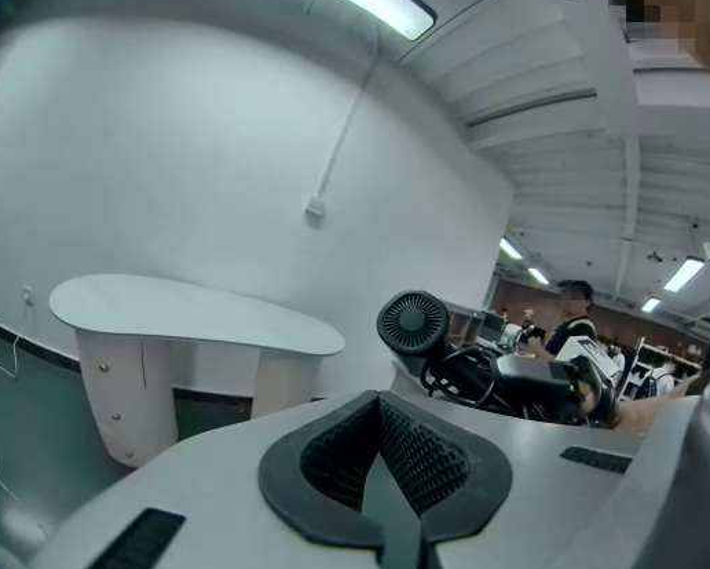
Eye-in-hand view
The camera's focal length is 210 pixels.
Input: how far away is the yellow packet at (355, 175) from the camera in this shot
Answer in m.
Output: This image doesn't seem to have a yellow packet in it.
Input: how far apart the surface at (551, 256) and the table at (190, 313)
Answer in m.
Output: 5.34 m
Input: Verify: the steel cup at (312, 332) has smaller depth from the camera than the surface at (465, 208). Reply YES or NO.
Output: I can't spot any steel cup.
